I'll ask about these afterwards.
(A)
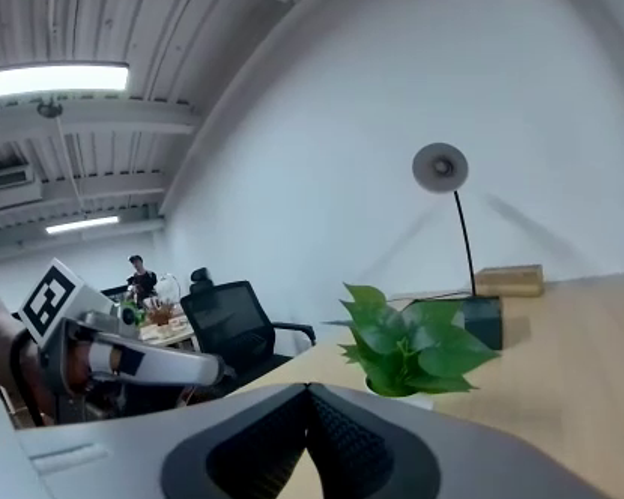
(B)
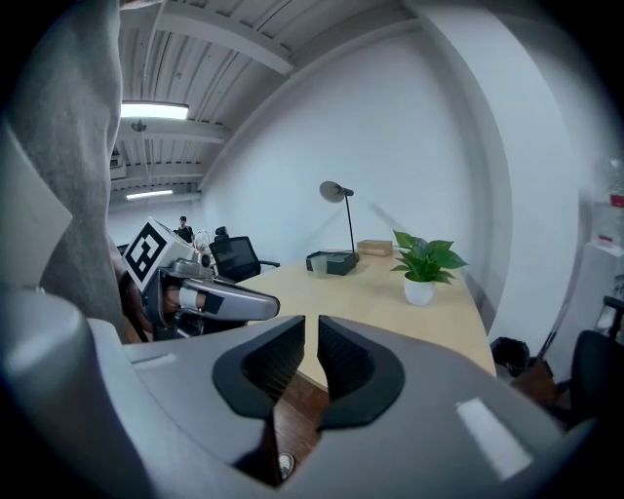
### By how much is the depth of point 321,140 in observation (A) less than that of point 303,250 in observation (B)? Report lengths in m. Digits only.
0.28

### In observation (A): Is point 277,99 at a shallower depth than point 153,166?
Yes

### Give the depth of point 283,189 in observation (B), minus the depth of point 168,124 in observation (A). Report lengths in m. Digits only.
-0.40

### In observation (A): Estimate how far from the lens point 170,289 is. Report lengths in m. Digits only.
1.37

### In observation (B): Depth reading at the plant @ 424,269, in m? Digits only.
0.33

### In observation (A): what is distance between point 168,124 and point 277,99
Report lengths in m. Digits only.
1.27

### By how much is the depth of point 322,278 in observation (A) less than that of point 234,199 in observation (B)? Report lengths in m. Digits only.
0.86

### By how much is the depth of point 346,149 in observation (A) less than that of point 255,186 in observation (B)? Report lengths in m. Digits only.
0.65

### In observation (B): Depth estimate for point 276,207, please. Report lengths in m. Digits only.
1.61

